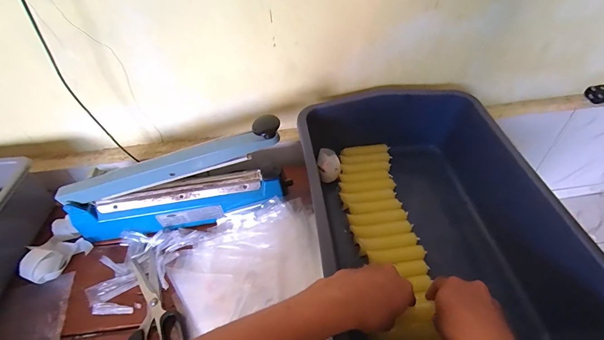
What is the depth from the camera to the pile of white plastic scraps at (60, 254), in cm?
53.0
